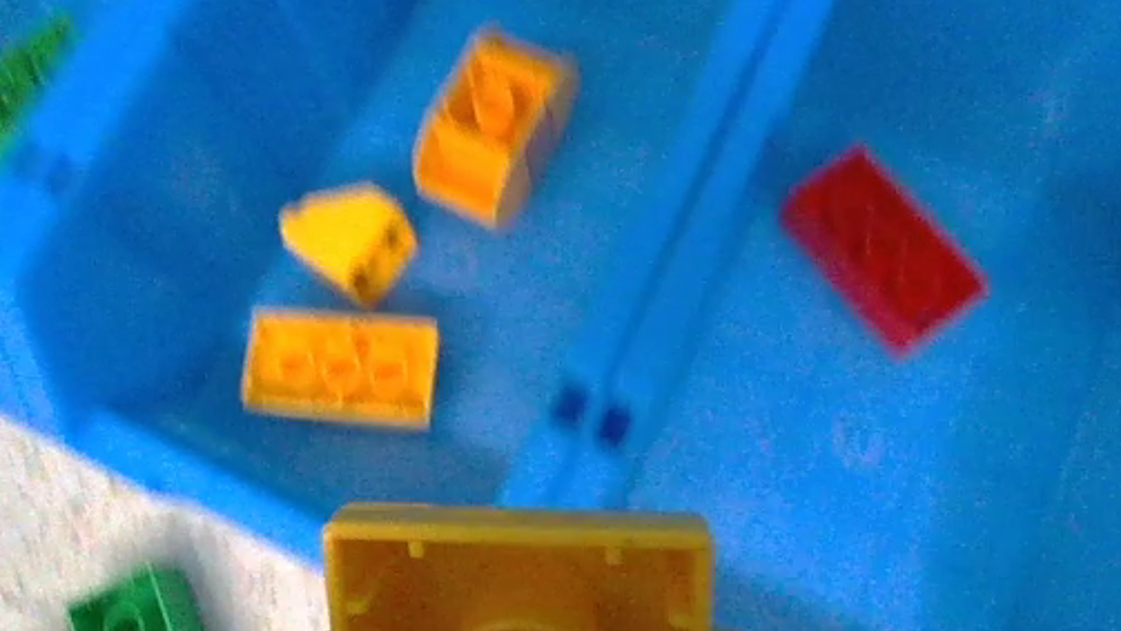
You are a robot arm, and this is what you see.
Could you tell me the width of the orange-yellow lego at pixel [493, 128]?
Answer: approx. 44 mm
Depth to the orange-yellow lego at pixel [493, 128], please.
Answer: approx. 291 mm
